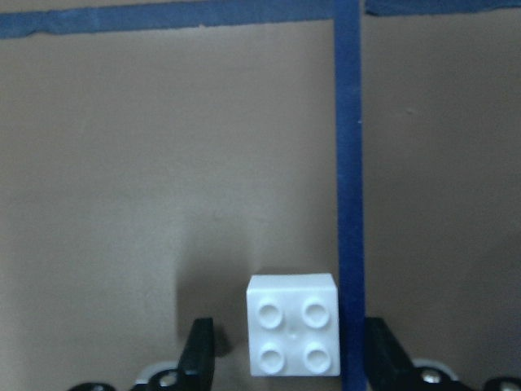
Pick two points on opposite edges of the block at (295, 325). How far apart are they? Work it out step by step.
True size: about 3.5 cm
Endpoints: (248, 327), (337, 324)
Size in the image = sqrt((337 - 248)^2 + (327 - 324)^2) = 89 px
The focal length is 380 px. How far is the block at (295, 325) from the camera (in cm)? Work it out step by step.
Distance from the camera = focal length * true size / size in the image = 380 * 3.5 / 89 = 14.9 cm
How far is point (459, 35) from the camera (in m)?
0.15
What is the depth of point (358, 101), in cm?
15.7
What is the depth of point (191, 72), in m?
0.16
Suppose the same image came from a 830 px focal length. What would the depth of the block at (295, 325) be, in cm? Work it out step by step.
Distance from the camera = focal length * true size / size in the image = 830 * 3.5 / 89 = 32.6 cm
